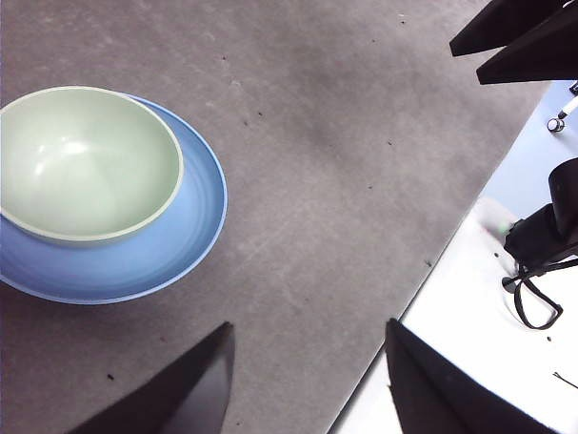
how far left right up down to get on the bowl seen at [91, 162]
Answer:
17.0 centimetres to the left, 0.2 centimetres up
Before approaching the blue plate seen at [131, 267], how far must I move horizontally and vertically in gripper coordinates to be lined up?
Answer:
13.0 centimetres to the left, 6.4 centimetres down
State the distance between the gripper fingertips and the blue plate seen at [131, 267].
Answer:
22.8 centimetres
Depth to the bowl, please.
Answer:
33.5 centimetres
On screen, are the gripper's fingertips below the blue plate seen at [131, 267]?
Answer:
yes
